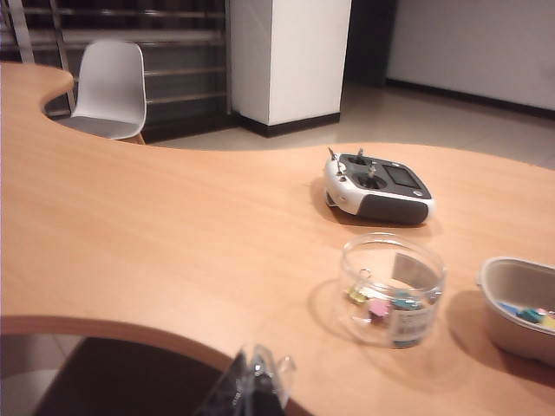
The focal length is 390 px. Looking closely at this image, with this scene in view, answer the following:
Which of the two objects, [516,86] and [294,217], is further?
[516,86]

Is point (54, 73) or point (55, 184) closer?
point (55, 184)

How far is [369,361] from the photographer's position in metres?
0.343

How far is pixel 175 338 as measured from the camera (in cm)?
35.8

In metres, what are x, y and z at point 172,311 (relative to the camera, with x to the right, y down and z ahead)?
(-0.108, 0.099, 0.380)

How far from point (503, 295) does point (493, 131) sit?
12.311ft

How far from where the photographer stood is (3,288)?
1.286ft

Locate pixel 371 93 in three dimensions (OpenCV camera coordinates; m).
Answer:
(1.068, -1.428, 4.854)

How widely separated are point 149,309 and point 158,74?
3.065 metres

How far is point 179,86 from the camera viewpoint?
329.7 cm

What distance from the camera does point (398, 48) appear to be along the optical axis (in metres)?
5.036

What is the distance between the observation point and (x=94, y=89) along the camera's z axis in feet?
6.486

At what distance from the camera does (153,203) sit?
1.888ft

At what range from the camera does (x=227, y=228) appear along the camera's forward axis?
0.525 m

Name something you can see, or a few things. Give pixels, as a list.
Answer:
- clear jar (392,289)

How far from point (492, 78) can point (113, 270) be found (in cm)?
495.7

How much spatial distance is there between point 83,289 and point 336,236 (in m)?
0.303

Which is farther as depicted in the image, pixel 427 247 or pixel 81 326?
pixel 427 247
